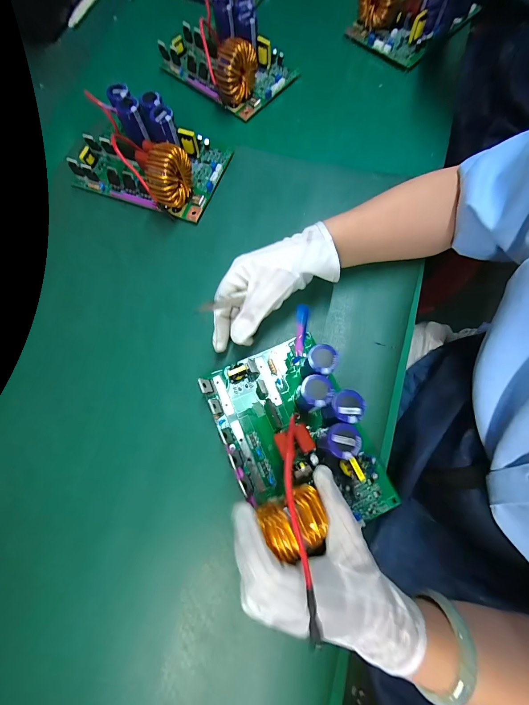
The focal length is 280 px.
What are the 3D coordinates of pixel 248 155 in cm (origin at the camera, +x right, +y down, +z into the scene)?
(-2.3, -28.5, 39.8)

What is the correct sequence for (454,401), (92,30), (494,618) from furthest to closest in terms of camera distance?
(92,30) > (454,401) > (494,618)

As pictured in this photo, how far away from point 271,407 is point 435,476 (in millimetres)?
245

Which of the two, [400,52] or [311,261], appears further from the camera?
[400,52]

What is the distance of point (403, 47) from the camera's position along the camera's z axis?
447 millimetres

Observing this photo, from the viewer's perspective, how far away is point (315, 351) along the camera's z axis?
264mm

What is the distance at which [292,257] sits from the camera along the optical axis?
0.27 m

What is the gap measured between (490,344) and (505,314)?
3.3 centimetres

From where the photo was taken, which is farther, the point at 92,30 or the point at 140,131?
the point at 92,30

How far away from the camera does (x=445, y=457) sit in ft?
1.15

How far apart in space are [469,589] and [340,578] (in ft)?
0.92

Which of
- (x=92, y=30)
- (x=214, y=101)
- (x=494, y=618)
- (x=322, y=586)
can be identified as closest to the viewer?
(x=322, y=586)

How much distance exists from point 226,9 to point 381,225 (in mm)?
423

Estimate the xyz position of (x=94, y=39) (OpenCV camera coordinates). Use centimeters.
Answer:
(-29.7, -54.8, 48.3)

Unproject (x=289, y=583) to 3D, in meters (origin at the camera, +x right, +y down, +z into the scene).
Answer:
(0.017, 0.159, 0.191)

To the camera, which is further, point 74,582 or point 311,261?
point 74,582

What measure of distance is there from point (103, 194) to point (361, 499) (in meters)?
0.50

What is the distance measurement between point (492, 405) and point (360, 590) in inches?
8.44

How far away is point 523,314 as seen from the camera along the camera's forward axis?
0.23 metres

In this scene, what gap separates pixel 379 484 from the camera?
27.6 cm

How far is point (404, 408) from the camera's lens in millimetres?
419

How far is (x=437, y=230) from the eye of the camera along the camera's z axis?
0.30 meters

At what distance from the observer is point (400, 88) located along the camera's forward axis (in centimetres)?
46.0
